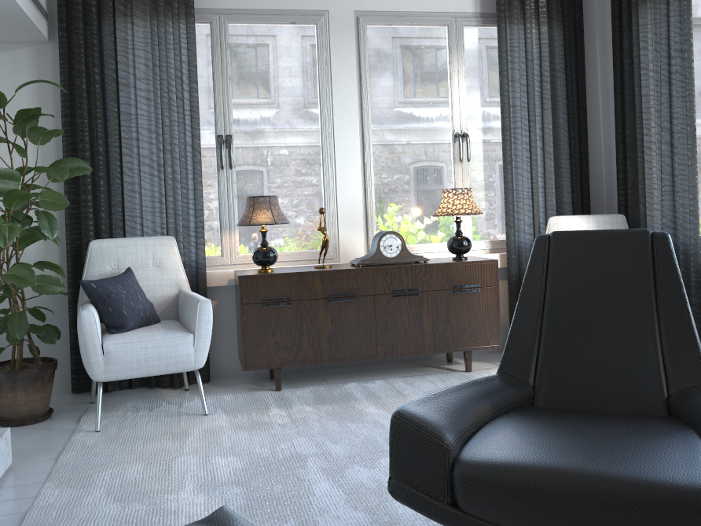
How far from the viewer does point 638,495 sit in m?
1.37

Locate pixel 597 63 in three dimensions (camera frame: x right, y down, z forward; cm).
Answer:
(157, -127, 439)

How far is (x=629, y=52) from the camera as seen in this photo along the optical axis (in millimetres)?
4012

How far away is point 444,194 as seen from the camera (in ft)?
12.6

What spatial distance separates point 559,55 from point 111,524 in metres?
3.53

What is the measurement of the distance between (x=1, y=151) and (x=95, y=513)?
7.45 feet

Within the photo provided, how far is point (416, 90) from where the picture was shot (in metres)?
4.16

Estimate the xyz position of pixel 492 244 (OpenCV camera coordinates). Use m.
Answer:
(0.87, -0.11, 4.30)

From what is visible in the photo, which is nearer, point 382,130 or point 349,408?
point 349,408

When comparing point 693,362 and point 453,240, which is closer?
point 693,362

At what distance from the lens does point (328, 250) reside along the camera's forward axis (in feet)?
13.4

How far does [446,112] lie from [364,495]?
2631 mm

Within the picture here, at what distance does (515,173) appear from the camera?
13.7 ft

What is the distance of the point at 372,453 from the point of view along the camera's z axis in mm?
2620

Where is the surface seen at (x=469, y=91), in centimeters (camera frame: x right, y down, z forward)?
(73, -105, 424)

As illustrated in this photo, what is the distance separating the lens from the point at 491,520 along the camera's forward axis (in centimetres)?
151

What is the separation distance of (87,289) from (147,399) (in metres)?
0.69

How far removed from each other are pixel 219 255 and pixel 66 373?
40.7 inches

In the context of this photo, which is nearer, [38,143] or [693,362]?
[693,362]

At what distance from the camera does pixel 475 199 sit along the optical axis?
4.29 meters

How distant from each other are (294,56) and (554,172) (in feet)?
5.64

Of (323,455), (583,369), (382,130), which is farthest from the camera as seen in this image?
(382,130)

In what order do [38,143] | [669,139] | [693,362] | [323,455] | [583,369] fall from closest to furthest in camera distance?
[693,362] < [583,369] < [323,455] < [38,143] < [669,139]
